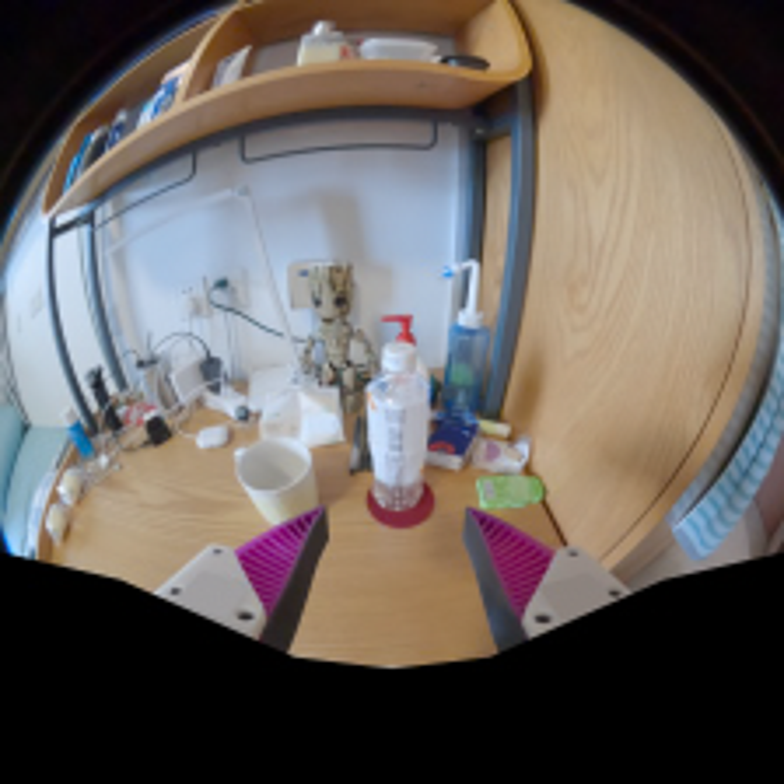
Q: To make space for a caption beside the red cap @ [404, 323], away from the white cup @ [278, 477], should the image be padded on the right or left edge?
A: right
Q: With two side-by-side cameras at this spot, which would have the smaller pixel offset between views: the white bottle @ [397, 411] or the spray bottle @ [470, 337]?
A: the spray bottle
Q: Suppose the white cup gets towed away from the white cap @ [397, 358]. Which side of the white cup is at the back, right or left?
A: right
